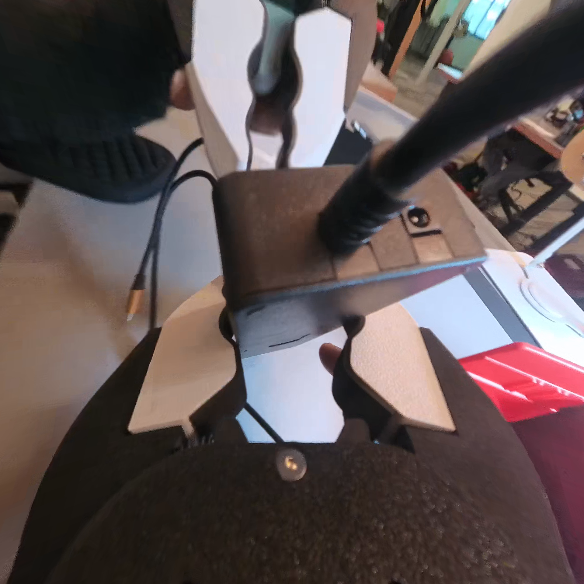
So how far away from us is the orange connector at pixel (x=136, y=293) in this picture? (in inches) about 8.5in
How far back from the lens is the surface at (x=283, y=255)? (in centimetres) about 4.6cm
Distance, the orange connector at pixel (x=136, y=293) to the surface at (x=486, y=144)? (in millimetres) about 2510mm
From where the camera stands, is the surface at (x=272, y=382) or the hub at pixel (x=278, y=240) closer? the hub at pixel (x=278, y=240)
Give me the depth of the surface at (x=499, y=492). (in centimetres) about 4.9cm
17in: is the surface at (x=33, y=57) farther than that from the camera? no
